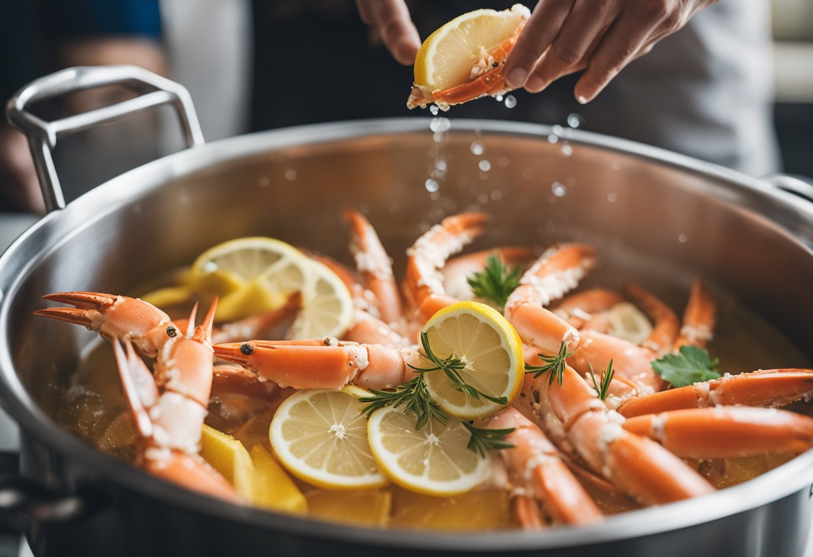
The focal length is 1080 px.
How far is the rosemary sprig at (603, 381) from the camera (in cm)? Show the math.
Edges: (611, 358), (601, 401)
Real span ≈ 2.3 cm
Span in pixels = √((611 - 601)² + (401 - 358)²) = 44 px
Depth = focal length × real span / span in pixels = 1080 × 2.3 / 44 = 56.5 cm
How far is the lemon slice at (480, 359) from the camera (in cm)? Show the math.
Edges: (472, 301), (472, 420)
Real span ≈ 6.3 cm
Span in pixels = 420 - 301 = 119 px
Depth = focal length × real span / span in pixels = 1080 × 6.3 / 119 = 57.2 cm
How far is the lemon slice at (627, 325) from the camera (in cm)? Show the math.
Edges: (608, 331), (652, 331)
Real span ≈ 2.9 cm
Span in pixels = 652 - 608 = 44 px
Depth = focal length × real span / span in pixels = 1080 × 2.9 / 44 = 71.2 cm
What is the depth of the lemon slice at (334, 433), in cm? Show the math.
Edges: (279, 405), (386, 483)
Real span ≈ 6.9 cm
Span in pixels = √((386 - 279)² + (483 - 405)²) = 132 px
Depth = focal length × real span / span in pixels = 1080 × 6.9 / 132 = 56.5 cm
